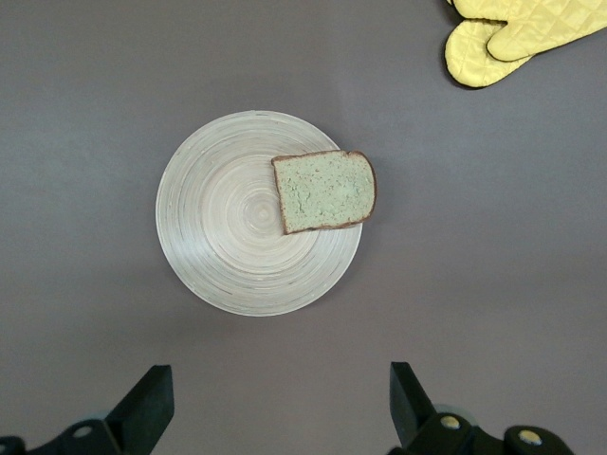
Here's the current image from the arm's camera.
Suppose the bread seen at x=327, y=189 stays put and the oven mitt seen at x=541, y=26 gets nudged toward it. Seen from the camera, does the oven mitt seen at x=541, y=26 slide right or left?
Left.
Would a robot be mistaken if it reported that the oven mitt seen at x=541, y=26 appears right of the bread seen at x=327, y=189 in the camera image?
No.
